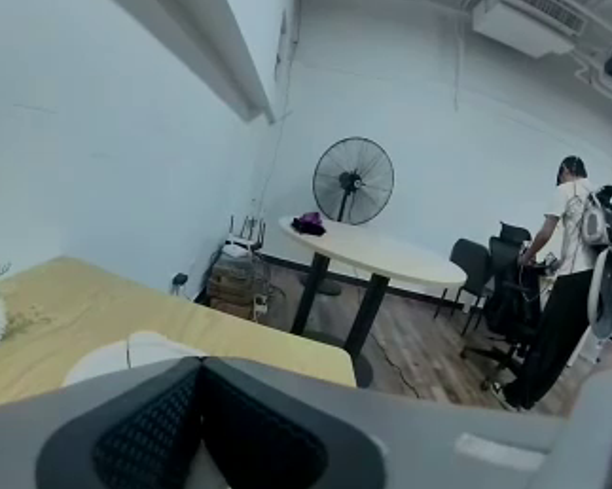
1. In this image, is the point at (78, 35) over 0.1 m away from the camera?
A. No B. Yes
B. Yes
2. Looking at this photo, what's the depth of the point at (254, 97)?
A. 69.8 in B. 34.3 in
A. 69.8 in
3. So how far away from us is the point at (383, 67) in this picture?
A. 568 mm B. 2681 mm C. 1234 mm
B. 2681 mm
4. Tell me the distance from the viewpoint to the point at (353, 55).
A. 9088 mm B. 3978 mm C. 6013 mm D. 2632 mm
D. 2632 mm
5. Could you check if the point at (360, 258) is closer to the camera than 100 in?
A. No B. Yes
B. Yes
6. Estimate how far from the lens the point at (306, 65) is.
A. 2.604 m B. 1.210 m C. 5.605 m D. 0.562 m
A. 2.604 m
